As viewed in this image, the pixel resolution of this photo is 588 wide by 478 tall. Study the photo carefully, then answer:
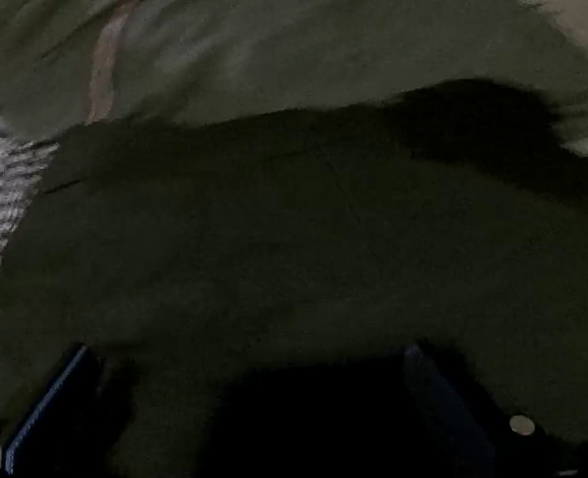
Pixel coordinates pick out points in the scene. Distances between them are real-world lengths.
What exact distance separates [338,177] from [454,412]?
0.430 feet

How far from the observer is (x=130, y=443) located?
10.0 centimetres

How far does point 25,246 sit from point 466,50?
34.2 centimetres

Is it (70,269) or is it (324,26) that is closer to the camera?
(70,269)

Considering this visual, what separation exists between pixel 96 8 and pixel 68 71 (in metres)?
0.081

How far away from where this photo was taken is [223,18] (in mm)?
272

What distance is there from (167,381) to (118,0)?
0.362 m

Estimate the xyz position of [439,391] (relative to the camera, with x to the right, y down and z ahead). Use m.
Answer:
(0.041, 0.041, 0.091)

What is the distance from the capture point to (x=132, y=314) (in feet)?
0.445

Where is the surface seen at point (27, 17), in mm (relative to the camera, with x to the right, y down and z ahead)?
(-294, -259, 294)

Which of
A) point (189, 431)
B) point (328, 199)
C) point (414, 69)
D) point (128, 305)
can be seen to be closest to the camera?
point (189, 431)

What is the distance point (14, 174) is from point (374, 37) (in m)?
0.321

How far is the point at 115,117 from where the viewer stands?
0.277m

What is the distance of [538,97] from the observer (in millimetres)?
249

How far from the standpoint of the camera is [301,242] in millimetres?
162

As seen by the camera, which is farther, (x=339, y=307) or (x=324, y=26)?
(x=324, y=26)

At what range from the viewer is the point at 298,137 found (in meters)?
0.211

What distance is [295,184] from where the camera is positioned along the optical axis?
185 millimetres

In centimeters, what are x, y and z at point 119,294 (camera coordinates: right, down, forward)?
(-7.1, 2.3, 14.2)

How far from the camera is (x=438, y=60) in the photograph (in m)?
0.255

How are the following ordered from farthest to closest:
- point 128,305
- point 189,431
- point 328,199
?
1. point 328,199
2. point 128,305
3. point 189,431

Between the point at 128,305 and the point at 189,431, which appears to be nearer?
the point at 189,431

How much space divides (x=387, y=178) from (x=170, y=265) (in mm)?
115
